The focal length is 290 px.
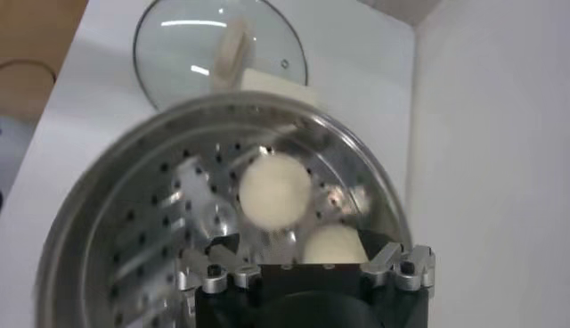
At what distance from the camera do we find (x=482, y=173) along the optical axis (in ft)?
1.45

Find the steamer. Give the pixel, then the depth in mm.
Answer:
(98,223), 252 mm

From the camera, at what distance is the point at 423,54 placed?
62.1 centimetres

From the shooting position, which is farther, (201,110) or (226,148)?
(226,148)

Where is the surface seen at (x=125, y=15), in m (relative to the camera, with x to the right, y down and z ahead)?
(-0.259, -0.245, 0.464)

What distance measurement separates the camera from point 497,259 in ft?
1.30

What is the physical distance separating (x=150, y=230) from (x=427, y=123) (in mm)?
518

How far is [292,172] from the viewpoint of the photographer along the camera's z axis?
284 mm

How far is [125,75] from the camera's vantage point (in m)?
0.45

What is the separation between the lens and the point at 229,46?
1.468 ft

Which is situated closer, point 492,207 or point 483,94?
point 492,207

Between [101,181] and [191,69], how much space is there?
30.6cm

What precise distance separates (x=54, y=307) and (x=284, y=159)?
0.685 ft

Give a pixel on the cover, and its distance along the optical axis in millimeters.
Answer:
(183, 40), 482 millimeters

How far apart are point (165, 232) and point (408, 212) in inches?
17.49

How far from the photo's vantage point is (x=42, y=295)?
0.608ft

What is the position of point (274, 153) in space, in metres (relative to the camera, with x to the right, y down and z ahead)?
(-0.014, -0.017, 0.327)

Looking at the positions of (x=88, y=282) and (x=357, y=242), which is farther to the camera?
(x=357, y=242)

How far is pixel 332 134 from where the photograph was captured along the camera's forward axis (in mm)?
285
